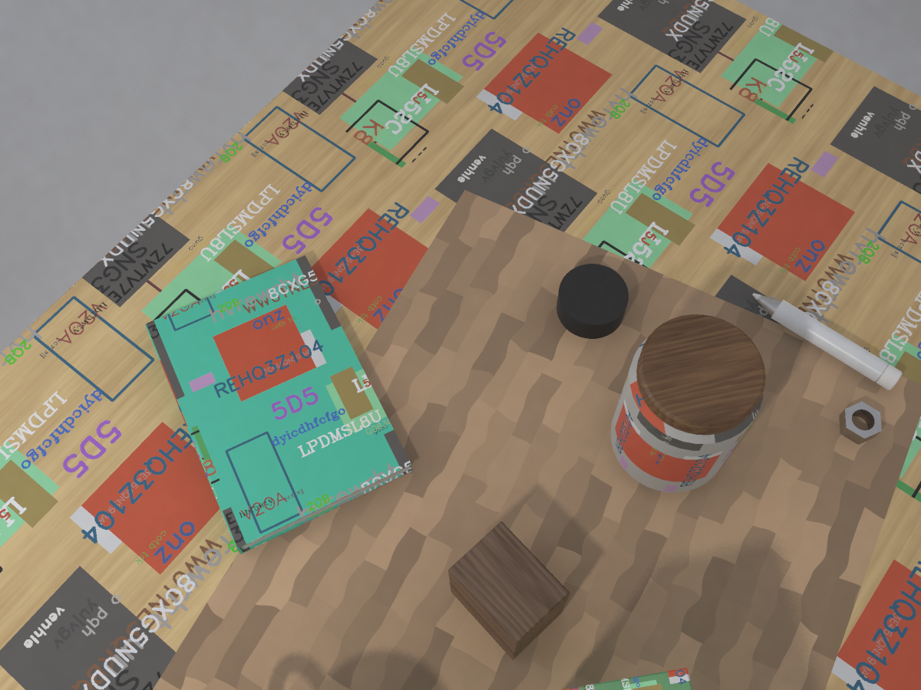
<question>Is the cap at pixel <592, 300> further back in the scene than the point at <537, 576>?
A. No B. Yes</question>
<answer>B</answer>
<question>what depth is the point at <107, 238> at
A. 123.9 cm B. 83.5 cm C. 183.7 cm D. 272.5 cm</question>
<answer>C</answer>
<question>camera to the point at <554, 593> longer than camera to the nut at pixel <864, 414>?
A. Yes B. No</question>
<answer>B</answer>
